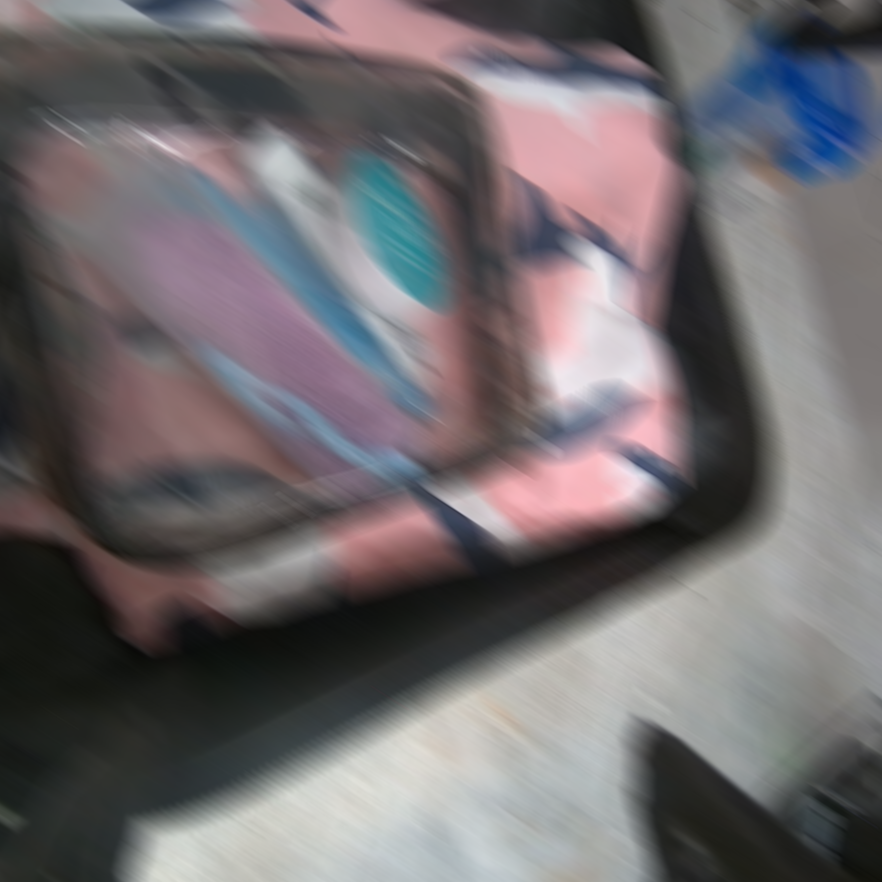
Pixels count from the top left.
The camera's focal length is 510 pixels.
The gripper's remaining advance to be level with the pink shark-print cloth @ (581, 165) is 8 inches.
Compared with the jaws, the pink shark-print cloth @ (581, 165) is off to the right.
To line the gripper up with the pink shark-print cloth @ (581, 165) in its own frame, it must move 4 inches up.
